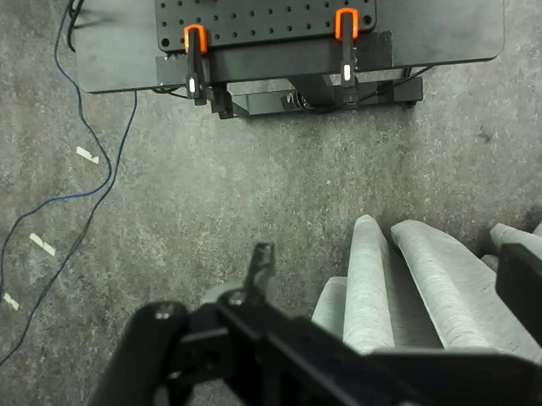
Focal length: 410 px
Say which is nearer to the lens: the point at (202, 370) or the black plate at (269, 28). That's the point at (202, 370).
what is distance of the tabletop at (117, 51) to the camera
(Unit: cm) Its depth is about 62.2 centimetres.
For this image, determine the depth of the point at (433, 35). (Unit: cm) Its depth is about 51.4 centimetres.
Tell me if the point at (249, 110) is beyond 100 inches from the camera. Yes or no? No.
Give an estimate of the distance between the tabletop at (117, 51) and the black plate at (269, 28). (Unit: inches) Approximately 9.2 inches.
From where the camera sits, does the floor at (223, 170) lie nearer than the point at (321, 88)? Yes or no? No.
